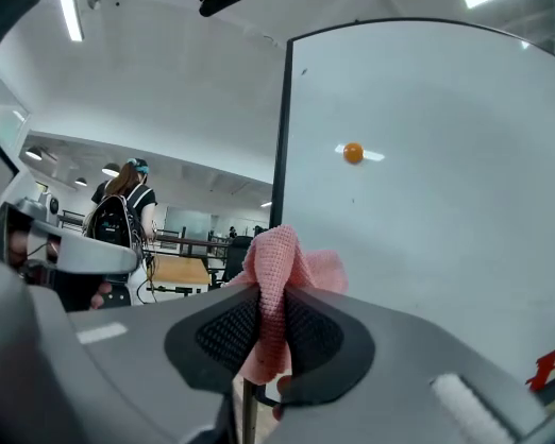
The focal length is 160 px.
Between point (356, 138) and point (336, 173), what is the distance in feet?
0.222

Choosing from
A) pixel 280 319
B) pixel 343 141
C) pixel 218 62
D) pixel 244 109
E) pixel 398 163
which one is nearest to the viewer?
pixel 280 319

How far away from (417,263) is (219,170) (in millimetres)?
2638

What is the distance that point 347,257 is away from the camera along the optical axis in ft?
0.676

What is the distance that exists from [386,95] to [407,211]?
206 millimetres

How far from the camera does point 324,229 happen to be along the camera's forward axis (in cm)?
22.4

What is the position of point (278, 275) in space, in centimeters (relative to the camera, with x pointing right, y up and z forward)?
(0.0, -3.5, 10.1)

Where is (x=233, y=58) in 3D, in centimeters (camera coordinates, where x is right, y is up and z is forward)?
(-65.8, 242.9, 164.2)

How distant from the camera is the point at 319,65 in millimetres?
258

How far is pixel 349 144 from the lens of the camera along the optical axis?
21.9cm

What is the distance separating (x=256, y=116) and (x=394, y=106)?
10.576 feet

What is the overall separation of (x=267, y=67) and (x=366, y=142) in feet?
9.021

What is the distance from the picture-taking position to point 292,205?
0.821 feet

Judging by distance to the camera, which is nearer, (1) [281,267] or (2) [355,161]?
(1) [281,267]

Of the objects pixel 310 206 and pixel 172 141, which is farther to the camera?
pixel 172 141

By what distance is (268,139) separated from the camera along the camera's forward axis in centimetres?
290.3

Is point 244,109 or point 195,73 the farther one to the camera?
point 244,109

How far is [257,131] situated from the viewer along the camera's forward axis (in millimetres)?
2786

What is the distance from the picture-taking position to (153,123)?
1.834 meters

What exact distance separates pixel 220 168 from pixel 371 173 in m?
2.540

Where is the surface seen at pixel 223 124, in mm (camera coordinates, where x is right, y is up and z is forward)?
(-958, 1716, 2447)

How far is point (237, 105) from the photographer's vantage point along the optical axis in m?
2.509

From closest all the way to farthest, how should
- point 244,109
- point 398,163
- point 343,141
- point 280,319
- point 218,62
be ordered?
1. point 280,319
2. point 398,163
3. point 343,141
4. point 218,62
5. point 244,109
